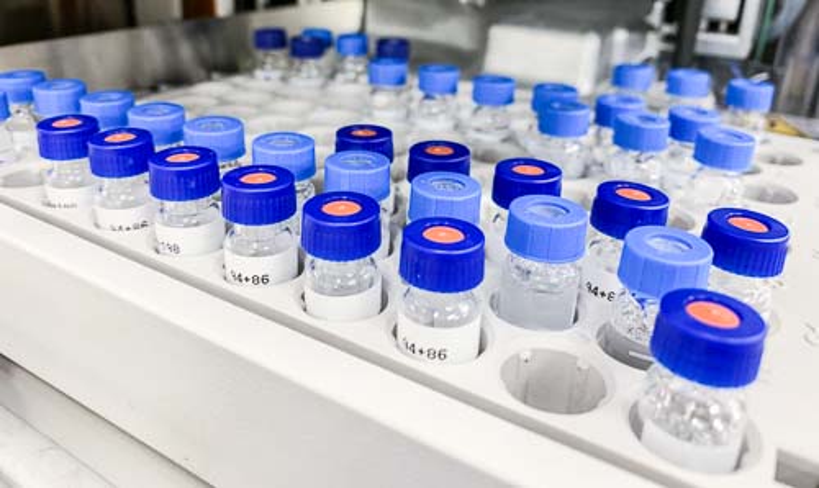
In this picture, how far from the camera is the orange center of cap located at column 713, row 315? Answer in a sentence.
=> In this image, the depth of the orange center of cap located at column 713, row 315 is roughly 4.7 inches.
Any idea how wide the clear glass vial located at column 700, row 380 is? Answer in a sentence.
=> The width across the clear glass vial located at column 700, row 380 works out to 0.4 inches.
In the real world, how wide is the blue plastic cap located at column 708, row 338? Answer in a sentence.
=> The width of the blue plastic cap located at column 708, row 338 is 0.5 inches.
Length of the circular hole in rack located at column 554, row 380? Answer in a sentence.
=> Measured along its longest side, the circular hole in rack located at column 554, row 380 is about 0.5 inches.
